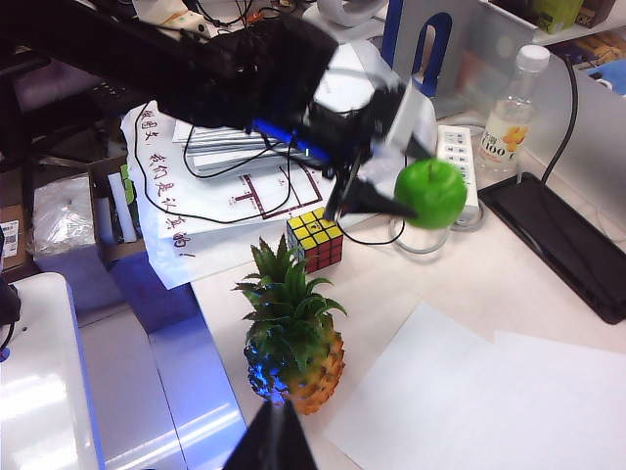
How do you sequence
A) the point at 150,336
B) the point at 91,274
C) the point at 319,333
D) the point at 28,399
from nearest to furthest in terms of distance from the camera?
1. the point at 319,333
2. the point at 28,399
3. the point at 91,274
4. the point at 150,336

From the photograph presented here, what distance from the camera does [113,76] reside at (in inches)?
15.19

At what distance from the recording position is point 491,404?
1.641ft

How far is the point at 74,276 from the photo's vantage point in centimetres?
121.2

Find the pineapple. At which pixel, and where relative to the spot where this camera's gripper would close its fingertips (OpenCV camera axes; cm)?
(293, 342), offset (-1.2, 5.5, 28.3)

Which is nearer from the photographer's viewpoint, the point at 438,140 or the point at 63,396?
the point at 63,396

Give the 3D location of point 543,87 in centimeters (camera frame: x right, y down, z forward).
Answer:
(35.2, -22.8, 70.0)

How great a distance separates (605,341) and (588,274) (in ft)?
0.314

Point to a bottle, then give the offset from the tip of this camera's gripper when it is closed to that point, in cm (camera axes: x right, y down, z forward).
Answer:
(509, 123), offset (28.8, -19.8, 56.0)

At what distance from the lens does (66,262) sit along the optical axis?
1.161 m

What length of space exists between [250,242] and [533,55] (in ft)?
1.517

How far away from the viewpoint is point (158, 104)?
0.413 metres

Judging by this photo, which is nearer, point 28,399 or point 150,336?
point 28,399

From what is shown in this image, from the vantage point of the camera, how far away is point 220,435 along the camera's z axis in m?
1.177

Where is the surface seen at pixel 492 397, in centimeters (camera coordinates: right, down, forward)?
(19.7, 18.5, 50.6)

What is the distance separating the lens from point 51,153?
1613 millimetres

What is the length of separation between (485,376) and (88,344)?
1.213 m

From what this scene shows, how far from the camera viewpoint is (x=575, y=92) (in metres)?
0.634

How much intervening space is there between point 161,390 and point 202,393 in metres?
0.117
